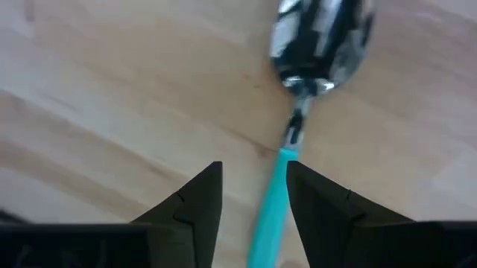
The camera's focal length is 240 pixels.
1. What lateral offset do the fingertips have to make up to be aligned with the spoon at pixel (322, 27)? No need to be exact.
Right: 1 inch.
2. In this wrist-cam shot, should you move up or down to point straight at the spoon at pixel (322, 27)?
Up.
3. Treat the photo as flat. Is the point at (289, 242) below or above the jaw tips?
In the photo, the point at (289, 242) is below the jaw tips.
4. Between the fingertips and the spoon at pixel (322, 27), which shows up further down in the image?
The fingertips are further down in the image.
